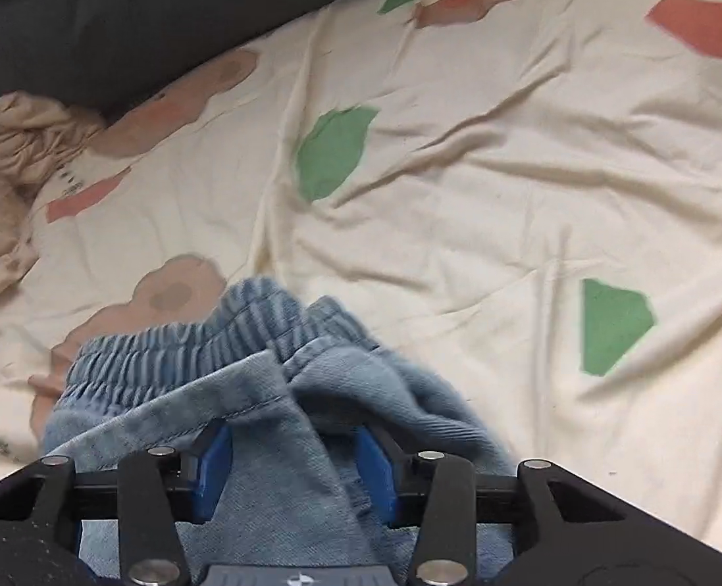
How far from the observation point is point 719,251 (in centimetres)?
20.9

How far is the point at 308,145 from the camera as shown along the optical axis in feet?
1.05

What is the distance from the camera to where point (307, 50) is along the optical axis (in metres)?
0.36

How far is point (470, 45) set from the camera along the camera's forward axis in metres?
0.32

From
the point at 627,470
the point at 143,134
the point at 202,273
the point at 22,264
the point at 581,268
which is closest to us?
the point at 627,470

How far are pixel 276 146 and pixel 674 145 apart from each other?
256mm

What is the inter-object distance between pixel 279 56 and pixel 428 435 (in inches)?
14.94

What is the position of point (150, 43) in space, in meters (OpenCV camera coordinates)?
(-0.211, -0.265, 0.427)

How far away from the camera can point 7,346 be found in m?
0.32

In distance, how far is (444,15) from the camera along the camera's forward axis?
0.35 meters

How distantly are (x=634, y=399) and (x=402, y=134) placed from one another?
0.676ft

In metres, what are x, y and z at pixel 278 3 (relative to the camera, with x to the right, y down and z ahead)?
(-0.075, -0.290, 0.421)

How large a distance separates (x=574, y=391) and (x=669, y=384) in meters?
0.05

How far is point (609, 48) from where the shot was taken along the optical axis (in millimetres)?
272

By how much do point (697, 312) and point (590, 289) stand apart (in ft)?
0.20

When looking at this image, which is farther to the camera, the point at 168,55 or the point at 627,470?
the point at 168,55

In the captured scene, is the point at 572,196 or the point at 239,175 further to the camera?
the point at 239,175

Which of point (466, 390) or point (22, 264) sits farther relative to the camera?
point (22, 264)

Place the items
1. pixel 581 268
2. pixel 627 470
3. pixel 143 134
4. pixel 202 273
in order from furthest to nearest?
pixel 143 134 > pixel 202 273 > pixel 581 268 > pixel 627 470

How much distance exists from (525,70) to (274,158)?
18.2cm

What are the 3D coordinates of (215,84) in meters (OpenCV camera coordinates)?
(-0.134, -0.201, 0.422)

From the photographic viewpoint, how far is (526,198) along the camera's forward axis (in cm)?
26.3

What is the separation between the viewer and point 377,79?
0.33m
